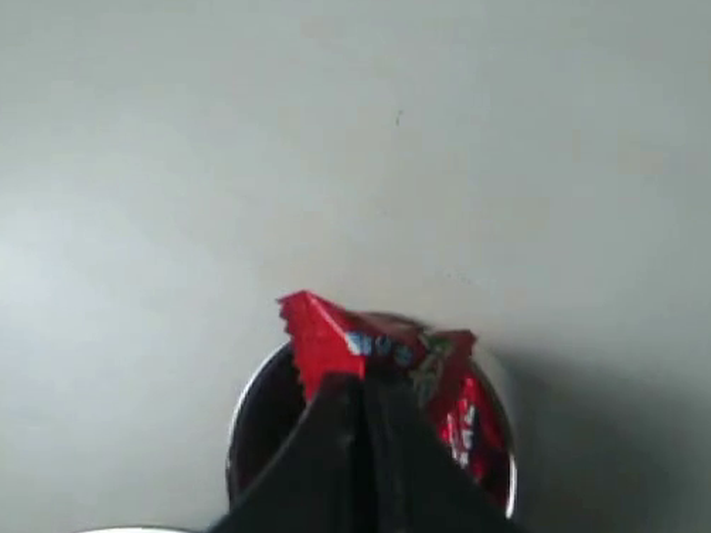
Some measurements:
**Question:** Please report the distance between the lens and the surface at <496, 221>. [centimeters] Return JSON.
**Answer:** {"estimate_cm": 23.8}

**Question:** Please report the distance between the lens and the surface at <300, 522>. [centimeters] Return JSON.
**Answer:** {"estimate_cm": 7.4}

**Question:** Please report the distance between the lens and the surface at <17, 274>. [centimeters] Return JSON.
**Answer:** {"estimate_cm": 28.5}

